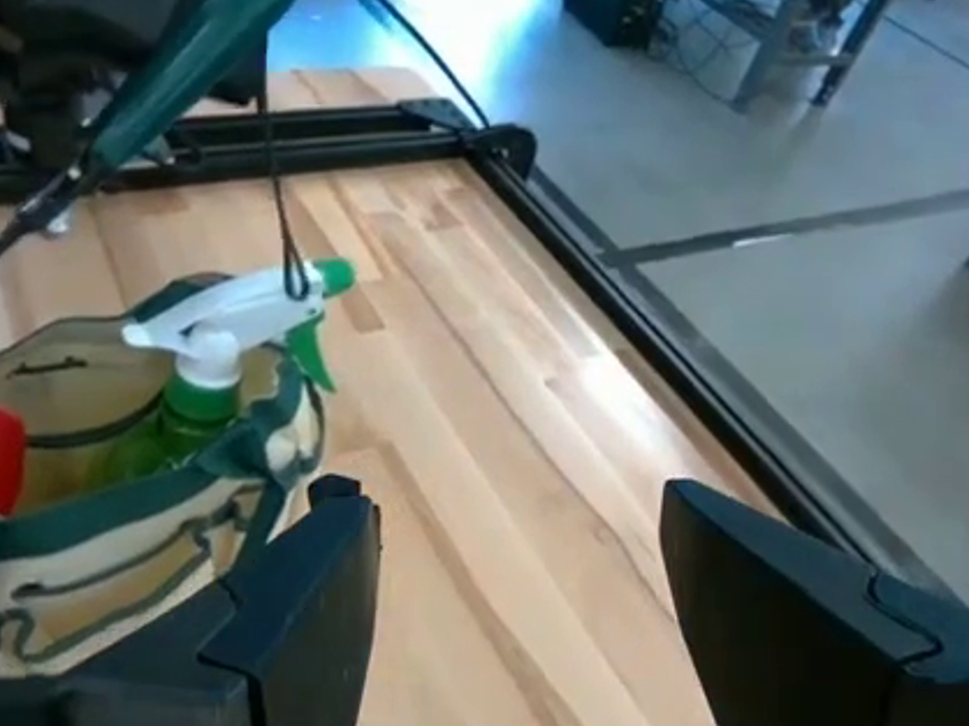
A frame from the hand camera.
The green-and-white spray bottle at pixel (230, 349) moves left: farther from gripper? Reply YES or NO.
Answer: YES
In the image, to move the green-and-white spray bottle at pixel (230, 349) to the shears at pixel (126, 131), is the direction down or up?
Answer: Up
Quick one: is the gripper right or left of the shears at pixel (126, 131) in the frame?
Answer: Right
